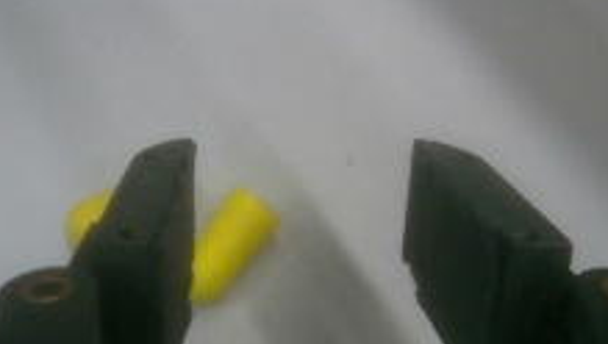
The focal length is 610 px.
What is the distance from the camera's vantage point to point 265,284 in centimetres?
12.9

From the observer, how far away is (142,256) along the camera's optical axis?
0.070 metres

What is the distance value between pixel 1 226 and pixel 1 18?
0.196 ft

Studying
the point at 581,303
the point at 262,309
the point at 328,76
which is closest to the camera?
the point at 581,303

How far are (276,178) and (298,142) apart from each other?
1.1cm

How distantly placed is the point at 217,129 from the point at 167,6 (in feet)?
0.132

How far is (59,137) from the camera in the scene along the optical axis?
0.140 m

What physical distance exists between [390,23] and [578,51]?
0.157ft

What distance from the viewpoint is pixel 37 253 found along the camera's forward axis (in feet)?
0.421

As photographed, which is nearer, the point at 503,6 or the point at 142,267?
the point at 142,267

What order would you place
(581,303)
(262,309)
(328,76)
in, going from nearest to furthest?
(581,303), (262,309), (328,76)

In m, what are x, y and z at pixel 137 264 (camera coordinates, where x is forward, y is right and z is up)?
(0.070, -0.020, -0.011)

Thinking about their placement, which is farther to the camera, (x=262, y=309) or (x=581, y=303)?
(x=262, y=309)

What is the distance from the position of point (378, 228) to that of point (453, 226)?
5.2cm

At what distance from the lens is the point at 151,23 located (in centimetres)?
15.5

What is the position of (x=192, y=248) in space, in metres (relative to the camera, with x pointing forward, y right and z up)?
(0.094, -0.018, -0.012)

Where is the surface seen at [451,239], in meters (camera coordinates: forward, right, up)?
(0.085, 0.020, -0.009)

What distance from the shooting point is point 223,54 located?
0.500ft

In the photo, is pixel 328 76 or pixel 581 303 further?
pixel 328 76

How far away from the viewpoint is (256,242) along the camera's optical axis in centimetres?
12.7

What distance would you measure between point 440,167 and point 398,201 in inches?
1.96

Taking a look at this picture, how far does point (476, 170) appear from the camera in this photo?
0.089 metres

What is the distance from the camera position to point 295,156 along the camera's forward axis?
14.1 cm
